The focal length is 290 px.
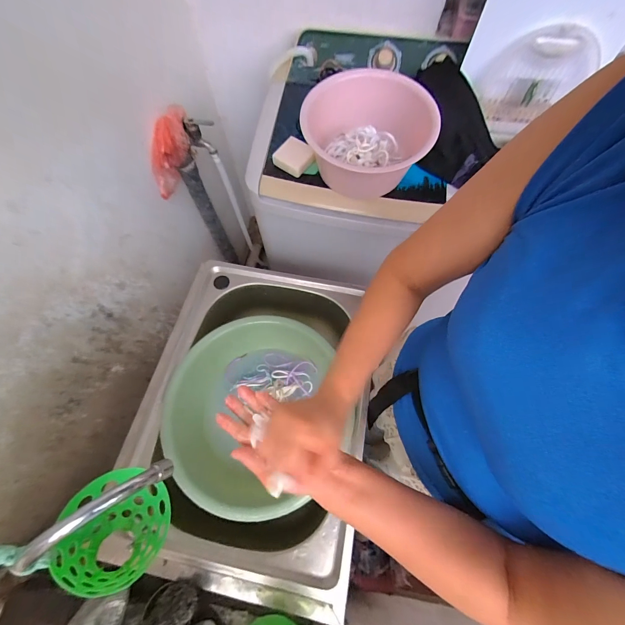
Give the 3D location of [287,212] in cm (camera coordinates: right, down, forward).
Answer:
(-5.9, -23.7, 67.6)

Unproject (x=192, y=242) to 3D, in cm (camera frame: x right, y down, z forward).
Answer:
(-40.3, -23.6, 95.4)

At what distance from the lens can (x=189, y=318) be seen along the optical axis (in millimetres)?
670

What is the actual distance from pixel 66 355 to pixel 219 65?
3.501 ft

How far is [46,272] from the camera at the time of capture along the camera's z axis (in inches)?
19.78

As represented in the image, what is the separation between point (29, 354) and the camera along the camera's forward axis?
0.495 meters

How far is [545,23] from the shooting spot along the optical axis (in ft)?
1.886

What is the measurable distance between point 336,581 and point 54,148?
88.2 cm

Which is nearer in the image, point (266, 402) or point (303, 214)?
point (266, 402)

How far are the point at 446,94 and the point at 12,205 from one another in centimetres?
88.9

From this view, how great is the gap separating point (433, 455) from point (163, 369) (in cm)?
55.0

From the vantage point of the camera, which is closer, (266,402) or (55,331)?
(266,402)

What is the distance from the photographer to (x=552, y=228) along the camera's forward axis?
20.6 centimetres

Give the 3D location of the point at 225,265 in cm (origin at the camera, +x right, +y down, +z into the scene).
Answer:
(-22.2, -11.9, 72.4)

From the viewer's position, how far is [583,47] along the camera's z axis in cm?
59.6

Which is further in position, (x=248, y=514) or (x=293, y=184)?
(x=293, y=184)

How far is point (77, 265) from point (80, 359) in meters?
0.198

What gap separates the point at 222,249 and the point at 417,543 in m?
1.057

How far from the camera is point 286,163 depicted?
638mm

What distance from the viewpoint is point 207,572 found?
1.611 ft

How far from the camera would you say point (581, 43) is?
1.940 ft

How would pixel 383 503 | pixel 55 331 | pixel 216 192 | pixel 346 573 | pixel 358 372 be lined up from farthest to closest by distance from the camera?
pixel 216 192
pixel 55 331
pixel 346 573
pixel 358 372
pixel 383 503

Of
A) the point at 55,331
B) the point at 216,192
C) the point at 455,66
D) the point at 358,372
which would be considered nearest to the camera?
the point at 358,372
